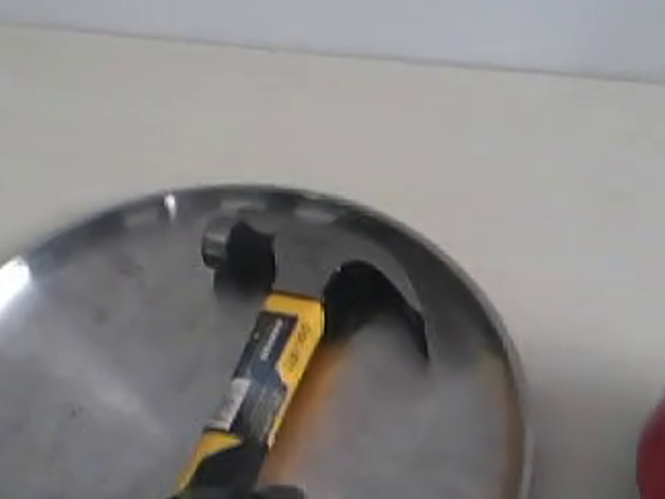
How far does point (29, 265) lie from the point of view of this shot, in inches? 18 inches
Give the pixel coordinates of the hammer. (276, 356)
